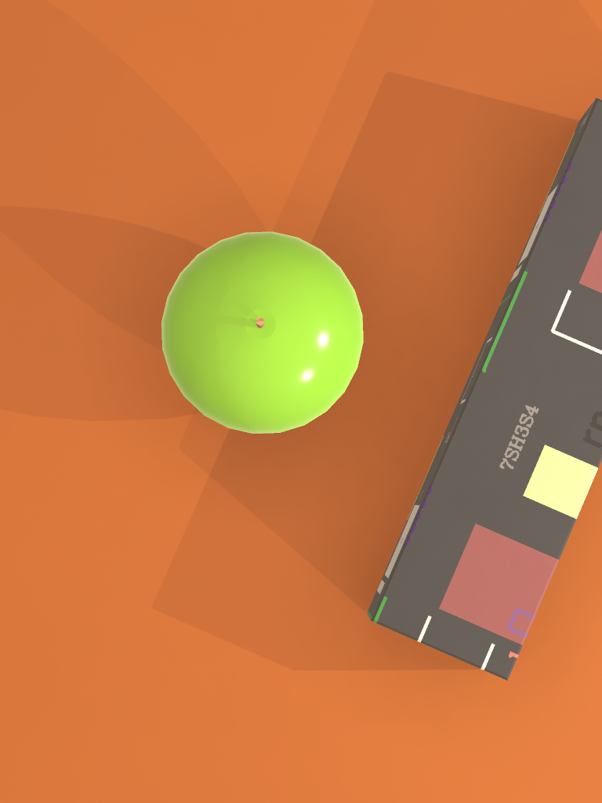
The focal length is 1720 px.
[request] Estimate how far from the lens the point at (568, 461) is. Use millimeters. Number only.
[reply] 570
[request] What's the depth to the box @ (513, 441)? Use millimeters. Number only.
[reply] 570
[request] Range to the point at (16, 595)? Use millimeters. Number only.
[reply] 604
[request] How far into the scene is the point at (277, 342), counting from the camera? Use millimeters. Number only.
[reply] 546
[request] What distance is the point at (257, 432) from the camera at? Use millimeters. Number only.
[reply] 571
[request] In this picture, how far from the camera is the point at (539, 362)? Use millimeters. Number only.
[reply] 572
